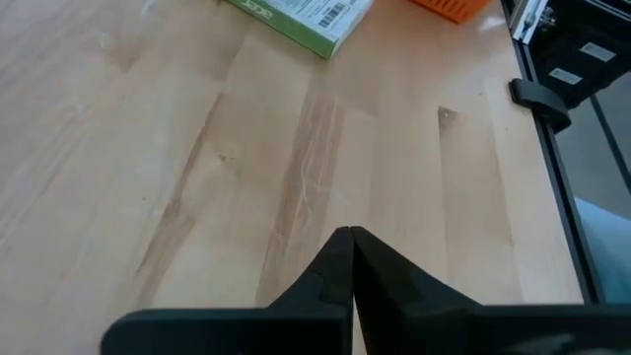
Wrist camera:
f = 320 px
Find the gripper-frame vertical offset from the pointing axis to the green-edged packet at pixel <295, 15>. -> Up by 9 centimeters.
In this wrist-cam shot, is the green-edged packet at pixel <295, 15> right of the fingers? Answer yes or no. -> No.
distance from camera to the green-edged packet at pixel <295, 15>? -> About 21 centimeters.
